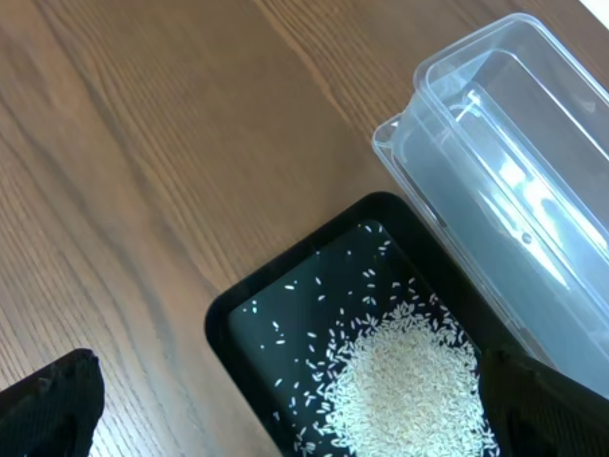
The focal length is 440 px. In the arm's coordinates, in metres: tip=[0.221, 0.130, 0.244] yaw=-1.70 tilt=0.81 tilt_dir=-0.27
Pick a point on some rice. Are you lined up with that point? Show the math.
Rice: pixel (408, 390)
Spot straight below the gripper: (235, 372)
Error right in the image ≈ 0.135 m
Error up in the image ≈ -0.012 m
Image right, in the arm's axes = (cos(yaw), sin(yaw)) = (cos(-1.70), sin(-1.70)) = (-0.129, -0.992)
Image up, in the arm's axes = (-sin(yaw), cos(yaw)) = (0.992, -0.129)
Move = error right × image right + error up × image up = 0.135 × (-0.129, -0.992) + (-0.012) × (0.992, -0.129) = (-0.029, -0.132) m
Goal = tip + move = (0.221, 0.130) + (-0.029, -0.132) = (0.192, -0.002) m
Length of the move = √((-0.029)² + (-0.132)²) = 0.135 m
Lined up (within 0.02 m)? 0.135 ≥ 0.02, so no
